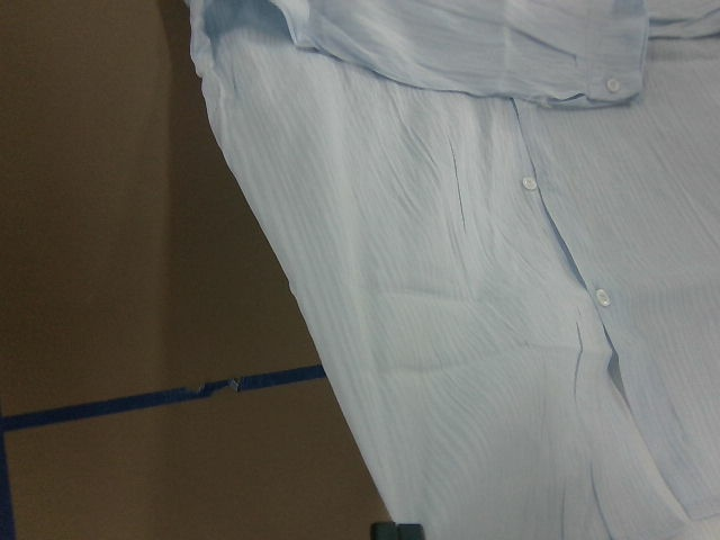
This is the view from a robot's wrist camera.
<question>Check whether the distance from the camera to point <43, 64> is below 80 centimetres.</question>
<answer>yep</answer>
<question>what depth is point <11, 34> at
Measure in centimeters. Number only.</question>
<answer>35.8</answer>
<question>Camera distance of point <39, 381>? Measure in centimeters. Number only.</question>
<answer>34.3</answer>
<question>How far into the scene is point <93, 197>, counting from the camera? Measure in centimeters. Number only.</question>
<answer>36.3</answer>
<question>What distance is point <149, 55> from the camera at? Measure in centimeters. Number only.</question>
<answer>37.5</answer>
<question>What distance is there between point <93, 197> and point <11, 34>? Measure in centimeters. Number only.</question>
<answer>12.5</answer>
